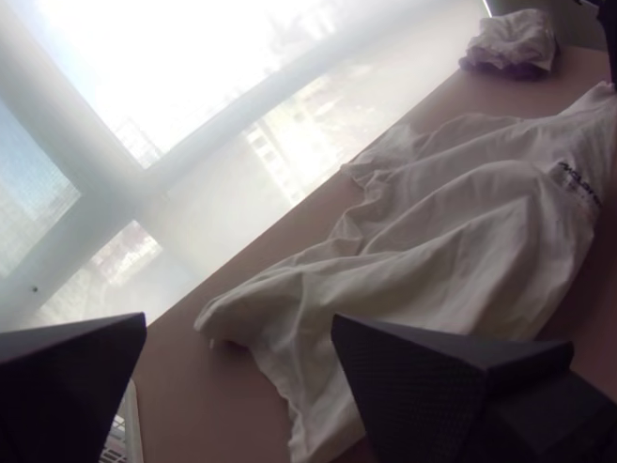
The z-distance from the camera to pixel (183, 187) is 63.1 cm.
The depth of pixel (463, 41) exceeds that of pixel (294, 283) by 48.0 cm.
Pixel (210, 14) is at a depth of 53.2 cm.
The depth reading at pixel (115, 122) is 52.3 cm.
